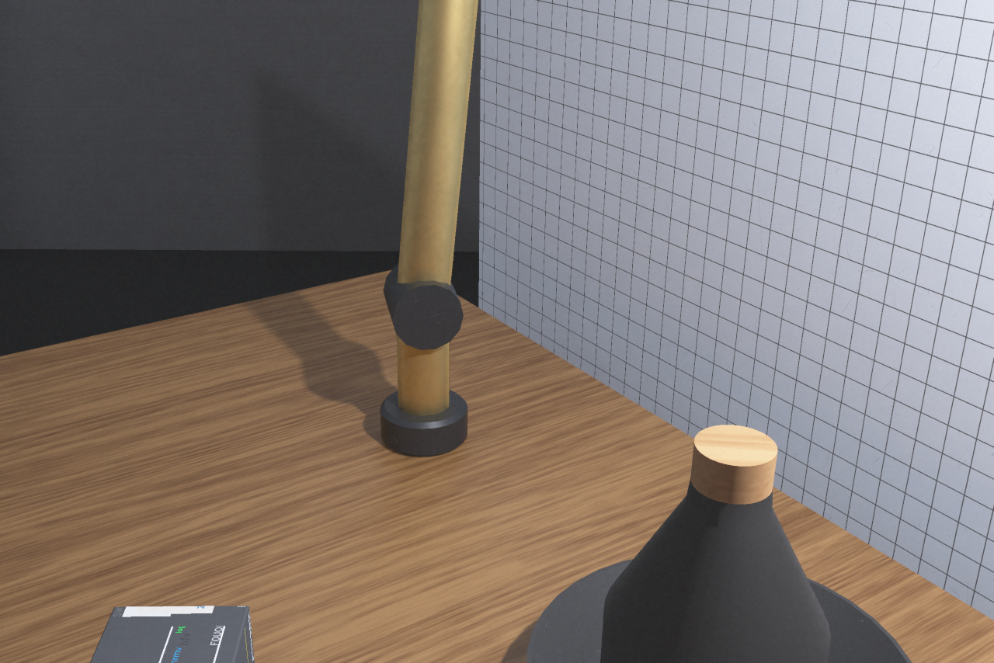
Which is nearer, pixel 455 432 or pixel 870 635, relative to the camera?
pixel 870 635

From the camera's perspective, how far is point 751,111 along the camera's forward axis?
104.4 cm

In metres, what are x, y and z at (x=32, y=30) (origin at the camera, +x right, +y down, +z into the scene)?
(-1.543, -0.999, 3.734)

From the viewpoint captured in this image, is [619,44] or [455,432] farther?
[619,44]

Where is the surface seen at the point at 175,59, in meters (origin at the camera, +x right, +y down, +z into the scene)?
(-1.082, -0.915, 3.782)

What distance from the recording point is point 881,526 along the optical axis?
1.026 metres

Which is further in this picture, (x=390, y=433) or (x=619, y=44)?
(x=619, y=44)

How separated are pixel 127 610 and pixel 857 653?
0.467 metres

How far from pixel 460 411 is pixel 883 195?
408mm

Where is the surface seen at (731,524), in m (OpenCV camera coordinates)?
(0.085, 0.070, 0.407)

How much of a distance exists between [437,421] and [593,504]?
15.7 cm

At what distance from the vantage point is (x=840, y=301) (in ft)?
3.302

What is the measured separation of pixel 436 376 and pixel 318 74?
9.901 ft

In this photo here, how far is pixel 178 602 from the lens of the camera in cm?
81.3

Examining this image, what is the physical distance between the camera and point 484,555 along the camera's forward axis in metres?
0.870

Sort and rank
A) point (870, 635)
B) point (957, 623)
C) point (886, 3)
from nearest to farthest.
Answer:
point (870, 635) < point (957, 623) < point (886, 3)

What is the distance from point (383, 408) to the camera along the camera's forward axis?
101.4 centimetres

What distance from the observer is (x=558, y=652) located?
0.734 m

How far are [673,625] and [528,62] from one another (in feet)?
3.277

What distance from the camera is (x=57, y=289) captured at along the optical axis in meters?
3.706

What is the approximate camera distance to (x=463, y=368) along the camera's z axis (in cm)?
116.7

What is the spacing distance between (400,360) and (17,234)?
346.6 cm

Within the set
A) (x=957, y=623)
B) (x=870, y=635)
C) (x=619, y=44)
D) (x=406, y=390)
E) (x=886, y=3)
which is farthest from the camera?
(x=619, y=44)
